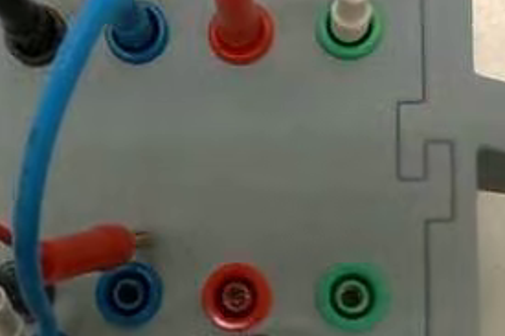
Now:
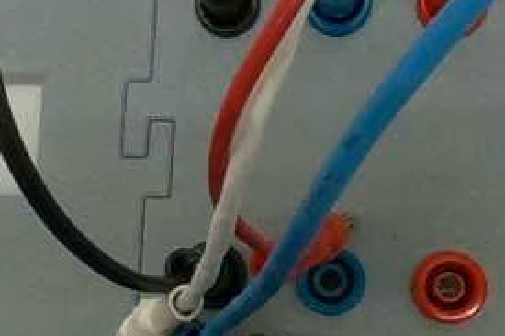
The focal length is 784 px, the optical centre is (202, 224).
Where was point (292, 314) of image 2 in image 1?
[97, 326]
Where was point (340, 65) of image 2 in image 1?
[140, 91]
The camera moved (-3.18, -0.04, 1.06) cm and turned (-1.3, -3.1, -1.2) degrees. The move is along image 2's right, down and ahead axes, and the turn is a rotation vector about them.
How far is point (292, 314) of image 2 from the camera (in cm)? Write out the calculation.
Match in image 1: (97, 326)
Lens distortion: small
With the camera's turn undone = (97, 326) rotated by (1.3, 3.1, 1.2) degrees = (138, 306)
Parallax in x = 138 − 292 = -154 px
Pixels from centre = 138 − 202 = -64 px
Depth = (focal length × move right − pixels from centre × move ahead) / parallax = (784 × (-3.18) − (-64) × 1.06) / (-154) = (-2493.12 − (-67.84)) / (-154) = -2425.28 / (-154) = 15.7 cm
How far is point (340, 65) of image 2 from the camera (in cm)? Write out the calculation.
Match in image 1: (140, 91)
Lens distortion: small
With the camera's turn undone = (140, 91) rotated by (1.3, 3.1, 1.2) degrees = (185, 72)
Parallax in x = 185 − 340 = -155 px
Pixels from centre = 185 − 202 = -17 px
Depth = (focal length × move right − pixels from centre × move ahead) / parallax = (784 × (-3.18) − (-17) × 1.06) / (-155) = (-2493.12 − (-18.02)) / (-155) = -2475.1 / (-155) = 16.0 cm
